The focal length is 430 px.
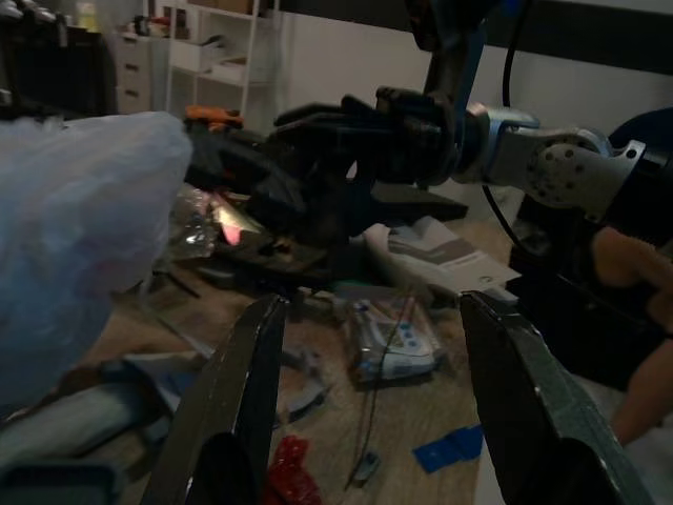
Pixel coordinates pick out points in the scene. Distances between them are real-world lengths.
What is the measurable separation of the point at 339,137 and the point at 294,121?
31 millimetres

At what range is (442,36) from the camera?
27.3 cm

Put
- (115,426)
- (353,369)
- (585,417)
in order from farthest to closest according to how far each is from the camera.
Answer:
1. (353,369)
2. (115,426)
3. (585,417)

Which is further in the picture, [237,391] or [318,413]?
[318,413]

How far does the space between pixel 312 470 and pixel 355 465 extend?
0.076ft

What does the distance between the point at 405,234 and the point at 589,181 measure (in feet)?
0.804

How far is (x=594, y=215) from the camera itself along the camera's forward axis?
29.8 centimetres

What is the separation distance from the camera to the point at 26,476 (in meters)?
0.174

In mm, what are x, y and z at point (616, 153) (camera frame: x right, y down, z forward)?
(184, -66, 284)

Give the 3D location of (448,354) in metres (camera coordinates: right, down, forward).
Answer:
(0.081, 0.078, 0.324)

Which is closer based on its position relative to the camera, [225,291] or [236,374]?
[236,374]

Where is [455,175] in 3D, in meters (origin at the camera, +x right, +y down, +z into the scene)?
(0.085, -0.057, 0.318)

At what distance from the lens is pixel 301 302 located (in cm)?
34.8

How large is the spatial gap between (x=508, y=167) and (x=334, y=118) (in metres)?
0.140

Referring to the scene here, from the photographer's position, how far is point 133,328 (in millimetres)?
281

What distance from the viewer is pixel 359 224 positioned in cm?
28.7

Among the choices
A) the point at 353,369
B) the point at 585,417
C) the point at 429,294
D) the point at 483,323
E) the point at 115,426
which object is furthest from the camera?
the point at 429,294

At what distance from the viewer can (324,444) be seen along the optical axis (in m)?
0.224

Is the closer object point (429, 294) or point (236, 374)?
point (236, 374)

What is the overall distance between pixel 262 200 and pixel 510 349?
0.213 metres

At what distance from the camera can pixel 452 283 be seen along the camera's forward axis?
42.6 centimetres

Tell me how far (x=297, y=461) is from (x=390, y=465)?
0.162 feet

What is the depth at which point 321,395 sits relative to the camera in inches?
10.16
